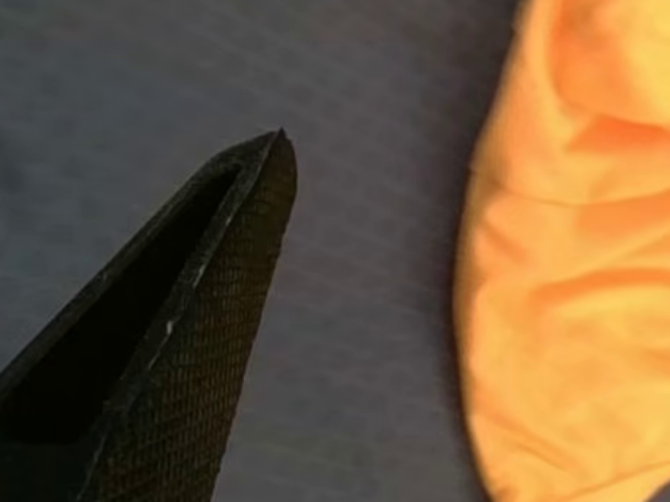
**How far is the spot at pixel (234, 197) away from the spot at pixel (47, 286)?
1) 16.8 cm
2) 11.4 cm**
2

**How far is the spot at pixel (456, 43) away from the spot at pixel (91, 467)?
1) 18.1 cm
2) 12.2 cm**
1

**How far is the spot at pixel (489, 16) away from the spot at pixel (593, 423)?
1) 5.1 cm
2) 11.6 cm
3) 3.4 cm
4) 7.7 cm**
2

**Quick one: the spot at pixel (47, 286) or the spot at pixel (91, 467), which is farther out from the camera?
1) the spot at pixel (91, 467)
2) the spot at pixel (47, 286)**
2

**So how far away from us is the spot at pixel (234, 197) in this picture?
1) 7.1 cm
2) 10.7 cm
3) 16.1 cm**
2

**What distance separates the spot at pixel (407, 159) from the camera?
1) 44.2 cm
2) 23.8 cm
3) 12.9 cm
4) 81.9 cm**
2

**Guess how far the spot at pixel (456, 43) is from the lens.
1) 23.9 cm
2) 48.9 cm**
1

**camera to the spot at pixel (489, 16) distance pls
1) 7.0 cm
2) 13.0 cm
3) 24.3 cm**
3

